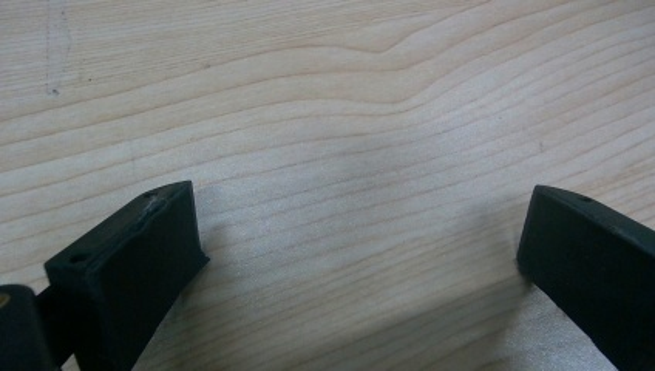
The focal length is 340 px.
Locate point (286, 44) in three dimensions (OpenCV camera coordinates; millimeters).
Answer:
(-15, -55, 131)

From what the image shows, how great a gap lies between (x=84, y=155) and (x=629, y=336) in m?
0.15

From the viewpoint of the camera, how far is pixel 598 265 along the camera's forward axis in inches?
2.53

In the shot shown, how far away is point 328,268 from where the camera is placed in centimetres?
9.5

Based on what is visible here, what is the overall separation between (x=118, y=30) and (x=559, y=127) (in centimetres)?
17.1

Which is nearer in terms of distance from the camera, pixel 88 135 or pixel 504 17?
pixel 88 135

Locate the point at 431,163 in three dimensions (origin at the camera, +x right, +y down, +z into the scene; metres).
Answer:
(0.035, -0.007, 0.109)

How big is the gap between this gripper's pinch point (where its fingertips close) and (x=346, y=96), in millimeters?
39

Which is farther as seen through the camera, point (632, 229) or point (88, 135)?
point (88, 135)

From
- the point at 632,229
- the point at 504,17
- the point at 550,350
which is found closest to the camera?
the point at 632,229

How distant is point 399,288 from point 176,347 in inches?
2.41

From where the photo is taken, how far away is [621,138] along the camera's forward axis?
0.373 feet

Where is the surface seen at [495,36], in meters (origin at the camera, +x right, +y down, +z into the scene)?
(0.068, -0.060, 0.133)

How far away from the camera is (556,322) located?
8.9 cm

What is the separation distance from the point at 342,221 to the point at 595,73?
0.11 meters

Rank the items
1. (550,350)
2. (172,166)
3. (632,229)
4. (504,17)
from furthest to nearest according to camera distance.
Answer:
1. (504,17)
2. (172,166)
3. (550,350)
4. (632,229)

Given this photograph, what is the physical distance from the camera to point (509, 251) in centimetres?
9.7

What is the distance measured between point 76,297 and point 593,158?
14.4cm

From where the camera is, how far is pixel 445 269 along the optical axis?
95 mm

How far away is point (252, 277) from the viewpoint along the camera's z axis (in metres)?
0.09

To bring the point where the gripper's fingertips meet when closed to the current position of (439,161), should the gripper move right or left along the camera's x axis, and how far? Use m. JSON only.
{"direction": "right", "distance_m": 0.027}

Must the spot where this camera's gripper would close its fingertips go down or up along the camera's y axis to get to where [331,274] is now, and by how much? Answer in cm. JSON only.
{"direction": "down", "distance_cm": 1.9}

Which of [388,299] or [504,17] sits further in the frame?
[504,17]

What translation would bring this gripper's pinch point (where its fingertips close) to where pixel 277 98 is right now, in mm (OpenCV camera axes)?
(-28, -38, 7)

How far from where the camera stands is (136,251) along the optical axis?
0.205ft

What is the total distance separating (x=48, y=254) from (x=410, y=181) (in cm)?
11.0

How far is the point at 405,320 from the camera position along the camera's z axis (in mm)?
90
